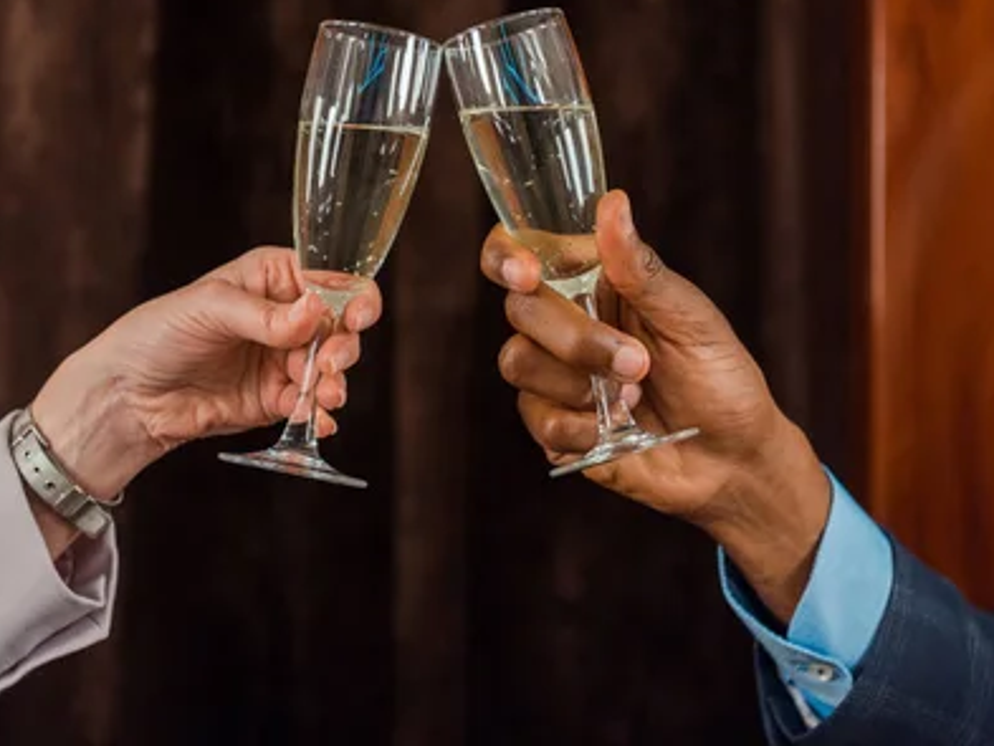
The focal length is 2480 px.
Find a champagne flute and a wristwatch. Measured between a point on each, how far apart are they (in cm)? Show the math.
Champagne flute: pixel (545, 175), depth ≈ 100.4 cm
Wristwatch: pixel (56, 481), depth ≈ 110.0 cm
Difference across the image ≈ 25.0 cm
Depth difference = 110.0 - 100.4 = 9.6 cm
Total distance = √(difference across the image² + depth difference²) = √(25.0² + 9.6²) = 26.8 cm
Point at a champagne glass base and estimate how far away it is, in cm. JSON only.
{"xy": [623, 448], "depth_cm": 101.2}
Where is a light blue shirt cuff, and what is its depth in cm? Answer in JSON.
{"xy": [825, 608], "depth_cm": 110.6}
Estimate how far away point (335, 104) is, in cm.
100.6
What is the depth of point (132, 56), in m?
1.474
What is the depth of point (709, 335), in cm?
107.6
